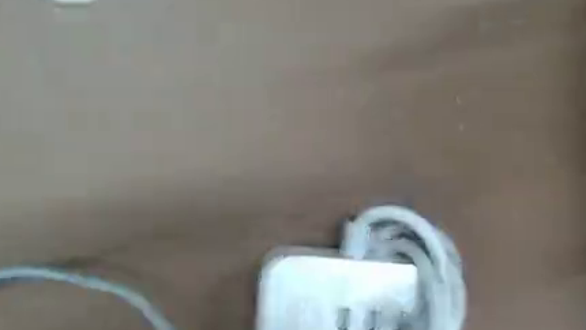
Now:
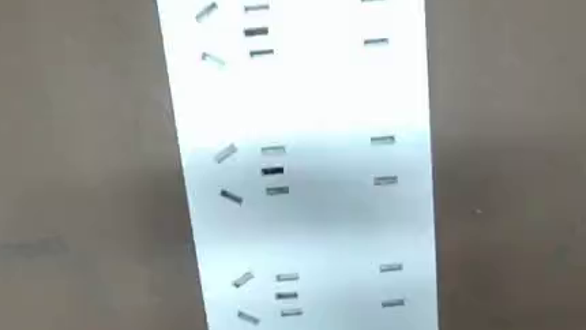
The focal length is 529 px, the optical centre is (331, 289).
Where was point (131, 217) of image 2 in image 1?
out of view
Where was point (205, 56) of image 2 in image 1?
out of view
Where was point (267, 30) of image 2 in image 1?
out of view
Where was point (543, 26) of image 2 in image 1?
out of view
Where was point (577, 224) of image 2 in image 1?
out of view
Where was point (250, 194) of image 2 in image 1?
out of view
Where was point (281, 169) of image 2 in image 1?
out of view
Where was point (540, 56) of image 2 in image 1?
out of view
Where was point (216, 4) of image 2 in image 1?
out of view
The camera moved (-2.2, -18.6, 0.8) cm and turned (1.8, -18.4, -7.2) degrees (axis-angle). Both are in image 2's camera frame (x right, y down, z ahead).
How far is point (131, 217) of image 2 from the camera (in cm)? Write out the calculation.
In image 1: out of view, so can't triangulate
Depth by eye ≈ 19.4 cm
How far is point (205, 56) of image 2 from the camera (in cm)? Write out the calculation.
In image 1: out of view, so can't triangulate
Depth by eye ≈ 16.2 cm
